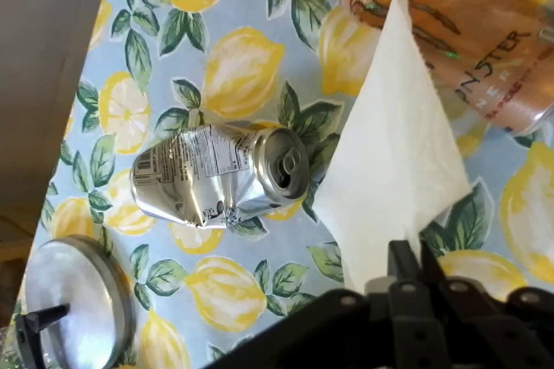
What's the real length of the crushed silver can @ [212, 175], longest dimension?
15.1 centimetres, roughly.
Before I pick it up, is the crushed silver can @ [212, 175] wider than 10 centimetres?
No.
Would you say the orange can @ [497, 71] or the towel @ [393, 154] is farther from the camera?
That's the orange can.
